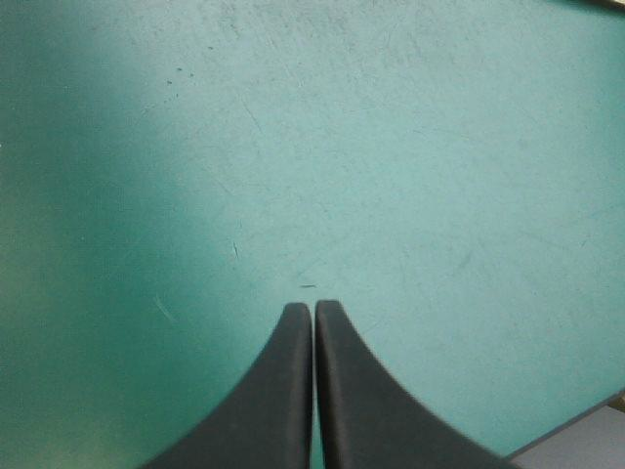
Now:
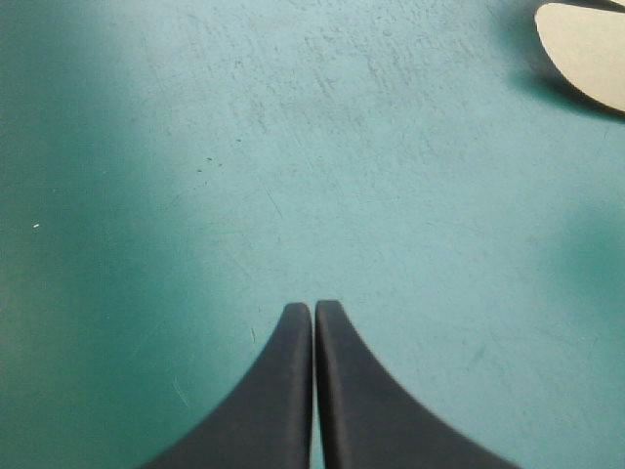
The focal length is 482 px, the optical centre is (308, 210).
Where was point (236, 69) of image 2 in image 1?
out of view
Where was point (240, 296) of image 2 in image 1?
[220, 212]
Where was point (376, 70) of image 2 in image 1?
out of view
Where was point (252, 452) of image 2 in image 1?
on the gripper
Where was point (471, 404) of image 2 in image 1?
[456, 308]
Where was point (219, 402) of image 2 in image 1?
[203, 316]
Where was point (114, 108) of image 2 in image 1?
[72, 16]
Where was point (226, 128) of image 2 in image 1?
[196, 35]
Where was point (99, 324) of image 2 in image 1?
[74, 245]
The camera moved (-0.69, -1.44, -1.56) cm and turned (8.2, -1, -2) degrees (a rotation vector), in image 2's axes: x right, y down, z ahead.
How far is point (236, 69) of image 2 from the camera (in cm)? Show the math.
In image 1: out of view, so can't triangulate
Depth by eye ≈ 44.8 cm
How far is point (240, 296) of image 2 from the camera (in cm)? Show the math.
In image 1: (220, 212)
Lens distortion: small
With the camera's turn undone = (220, 212) rotated by (-8.2, 1, 2) degrees = (227, 278)
Disparity in y = 278 - 296 = -18 px
Pixels from centre = 278 - 210 = 68 px
Depth = (focal length · move down - pixels from centre · move ahead) / disparity = (482 · (-1.44) - 68 · (-1.56)) / (-18) = (-694.08 - (-106.08)) / (-18) = -588 / (-18) = 32.7 cm
